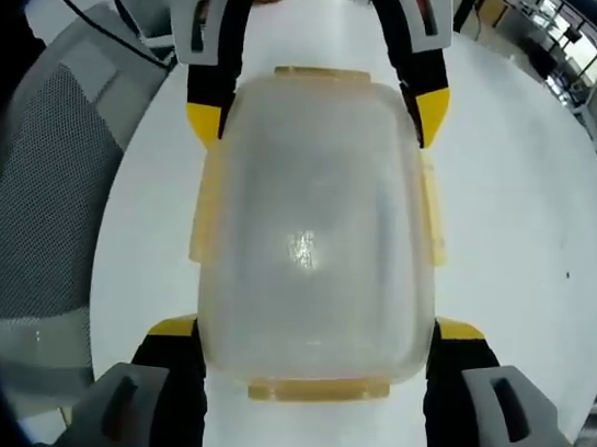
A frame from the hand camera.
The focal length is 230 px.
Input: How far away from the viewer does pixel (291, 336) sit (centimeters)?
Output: 10.5 cm
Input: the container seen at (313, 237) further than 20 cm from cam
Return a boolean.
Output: false
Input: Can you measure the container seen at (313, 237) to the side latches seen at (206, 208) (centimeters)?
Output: 6.1 cm
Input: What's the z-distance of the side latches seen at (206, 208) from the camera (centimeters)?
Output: 12.2 cm
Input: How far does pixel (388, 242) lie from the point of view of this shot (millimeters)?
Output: 118 mm
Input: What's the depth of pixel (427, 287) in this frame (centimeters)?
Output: 11.0 cm
